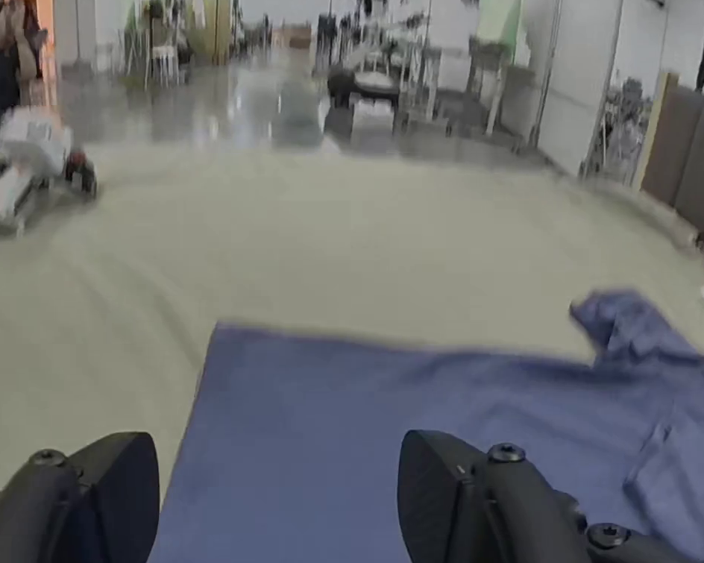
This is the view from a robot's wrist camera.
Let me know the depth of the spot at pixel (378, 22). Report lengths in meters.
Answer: 3.432 m
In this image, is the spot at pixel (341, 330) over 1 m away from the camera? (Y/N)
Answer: N
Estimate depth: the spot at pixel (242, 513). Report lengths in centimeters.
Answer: 28.0 cm
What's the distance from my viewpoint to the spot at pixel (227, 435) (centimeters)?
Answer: 33.7 cm
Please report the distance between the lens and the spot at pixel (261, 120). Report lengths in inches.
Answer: 131.6 in
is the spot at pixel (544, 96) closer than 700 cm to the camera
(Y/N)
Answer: Y
